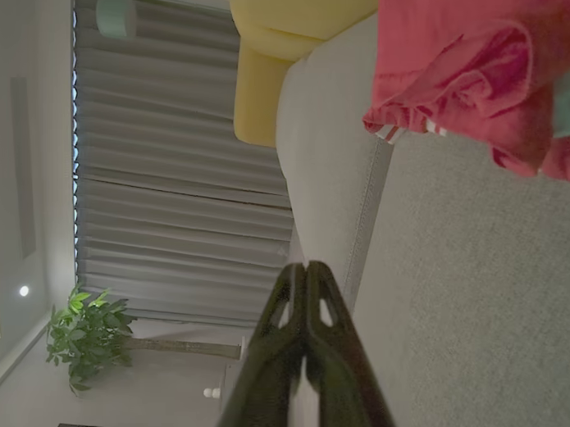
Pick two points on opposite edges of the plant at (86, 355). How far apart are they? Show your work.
Physical span ≈ 73.5 cm
Edges: (83, 389), (93, 298)
Apparent span = sqrt((93 - 83)^2 + (389 - 298)^2) = 92 px
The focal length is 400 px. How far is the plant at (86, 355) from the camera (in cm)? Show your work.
Depth = focal length * physical span / apparent span = 400 * 73.5 / 92 = 319.6 cm
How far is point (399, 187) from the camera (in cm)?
33.7
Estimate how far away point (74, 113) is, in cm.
341.3
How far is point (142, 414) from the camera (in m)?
3.03
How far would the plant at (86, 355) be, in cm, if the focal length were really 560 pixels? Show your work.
Depth = focal length * physical span / apparent span = 560 * 73.5 / 92 = 447.4 cm
